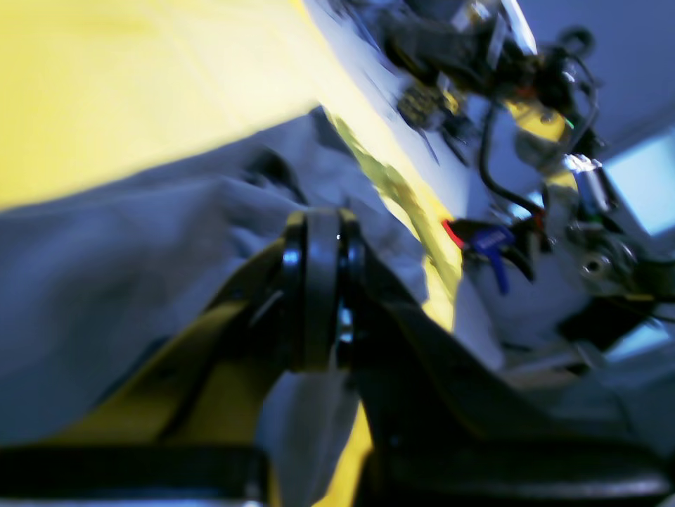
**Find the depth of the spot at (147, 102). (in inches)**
9.3

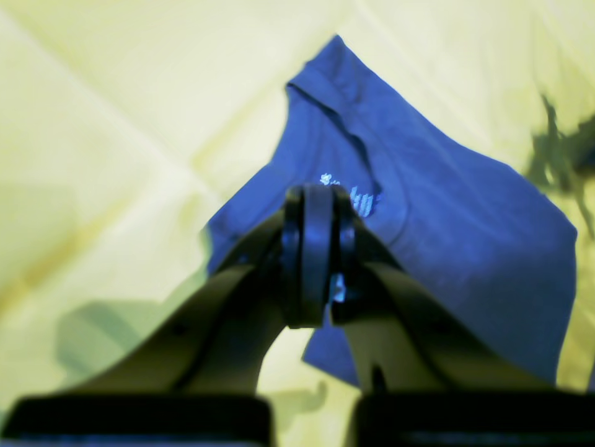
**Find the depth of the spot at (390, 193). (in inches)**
10.0

